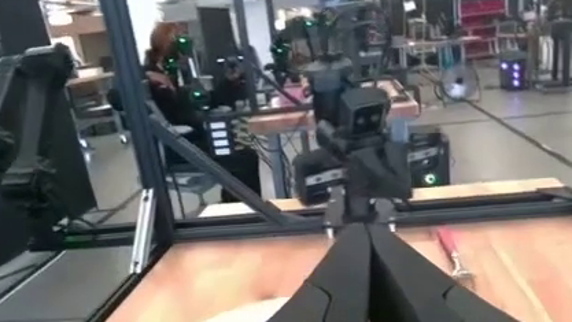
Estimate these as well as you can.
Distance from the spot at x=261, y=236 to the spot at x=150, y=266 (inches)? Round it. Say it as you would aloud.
Eight inches
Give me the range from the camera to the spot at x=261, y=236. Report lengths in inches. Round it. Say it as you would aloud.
Thirty-two inches
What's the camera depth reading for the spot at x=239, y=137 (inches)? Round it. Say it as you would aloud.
Eighty-seven inches
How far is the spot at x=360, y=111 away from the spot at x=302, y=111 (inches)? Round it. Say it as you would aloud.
Sixty-four inches
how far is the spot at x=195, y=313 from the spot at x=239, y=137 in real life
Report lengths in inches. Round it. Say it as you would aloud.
Sixty-five inches
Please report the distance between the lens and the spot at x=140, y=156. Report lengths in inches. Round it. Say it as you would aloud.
Thirty-two inches
